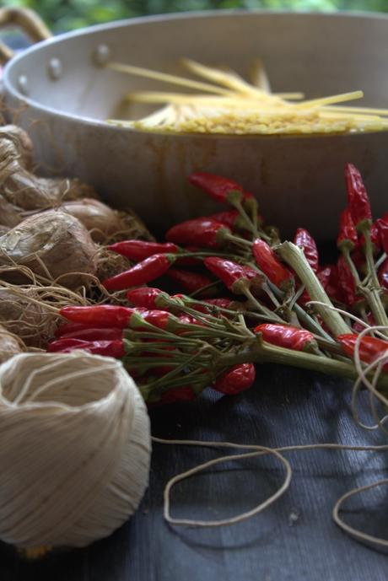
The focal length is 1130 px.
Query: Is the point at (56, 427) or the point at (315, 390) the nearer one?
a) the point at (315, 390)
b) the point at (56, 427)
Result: b) the point at (56, 427)
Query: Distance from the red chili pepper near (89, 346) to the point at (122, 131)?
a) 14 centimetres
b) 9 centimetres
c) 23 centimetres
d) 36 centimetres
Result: a) 14 centimetres
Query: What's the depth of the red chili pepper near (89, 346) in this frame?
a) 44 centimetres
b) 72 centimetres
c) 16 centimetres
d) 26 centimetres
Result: a) 44 centimetres
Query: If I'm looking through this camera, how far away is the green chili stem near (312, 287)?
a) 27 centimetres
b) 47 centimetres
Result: b) 47 centimetres
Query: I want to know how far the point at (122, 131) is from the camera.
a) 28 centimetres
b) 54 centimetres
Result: b) 54 centimetres
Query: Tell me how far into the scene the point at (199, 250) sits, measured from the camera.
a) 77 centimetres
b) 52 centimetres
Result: b) 52 centimetres
